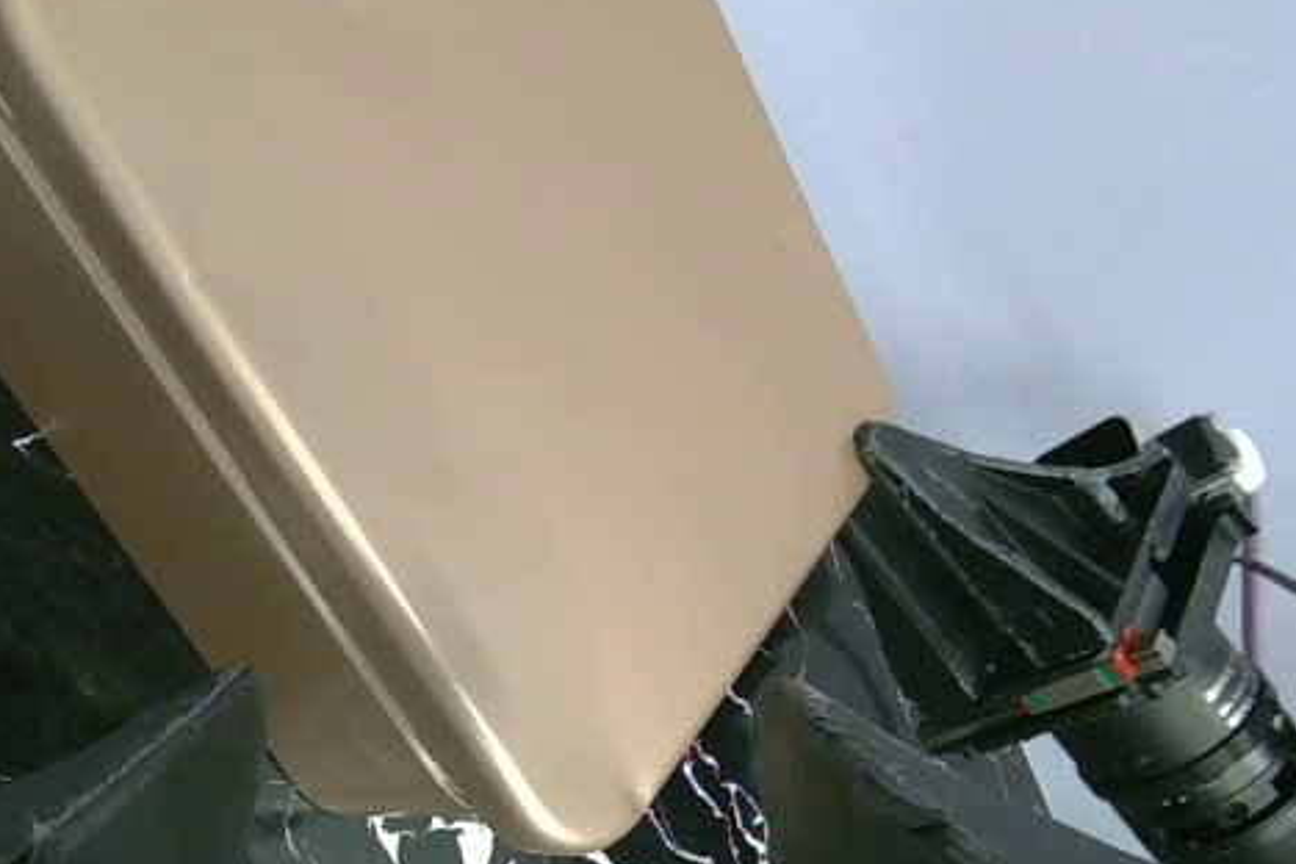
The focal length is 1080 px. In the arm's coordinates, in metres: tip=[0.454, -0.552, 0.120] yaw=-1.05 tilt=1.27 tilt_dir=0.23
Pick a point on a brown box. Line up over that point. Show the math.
Brown box: pixel (375, 231)
Going straight down, the gripper lands at: (182, 766)
Error right in the picture ≈ -0.008 m (measured parallel to the ground, though from here the point appears right of the landing spot)
Error up in the picture ≈ 0.086 m
Picture right, in the arm's axes = (cos(yaw), sin(yaw)) = (cos(-1.05), sin(-1.05)) = (0.498, -0.867)
Picture up, in the arm's axes = (-sin(yaw), cos(yaw)) = (0.867, 0.498)
Move = error right × picture right + error up × picture up = -0.008 × (0.498, -0.867) + 0.086 × (0.867, 0.498) = (0.071, 0.050) m
Target = tip + move = (0.454, -0.552) + (0.071, 0.050) = (0.525, -0.502) m
Length of the move = √(0.071² + 0.050²) = 0.087 m
Lined up before the move (within 0.02 m)? 0.087 ≥ 0.02, so no
